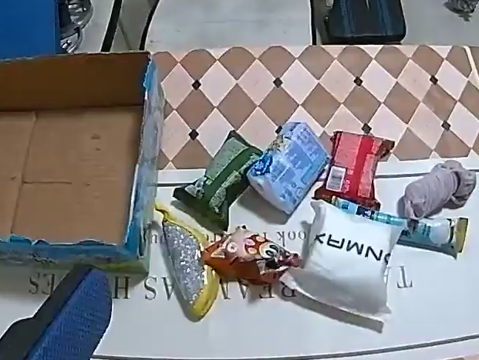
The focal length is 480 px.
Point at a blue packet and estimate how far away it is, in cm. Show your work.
Position in the image: (284, 173)
Edge pixels: (264, 198), (314, 134)
Size in the image = sqrt((314 - 264)**2 + (198 - 134)**2) = 81 px
Physical size ~ 10.0 cm
Depth = focal length * physical size / size in the image = 480 * 10.0 / 81 = 59.3 cm
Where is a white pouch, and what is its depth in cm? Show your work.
Position in the image: (349, 249)
Edge pixels: (331, 306), (362, 217)
Size in the image = sqrt((362 - 331)**2 + (306 - 217)**2) = 94 px
Physical size ~ 10.6 cm
Depth = focal length * physical size / size in the image = 480 * 10.6 / 94 = 54.1 cm
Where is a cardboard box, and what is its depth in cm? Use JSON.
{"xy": [35, 159], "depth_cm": 59.1}
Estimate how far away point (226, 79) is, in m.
0.69
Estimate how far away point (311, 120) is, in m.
0.66
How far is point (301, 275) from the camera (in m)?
0.51
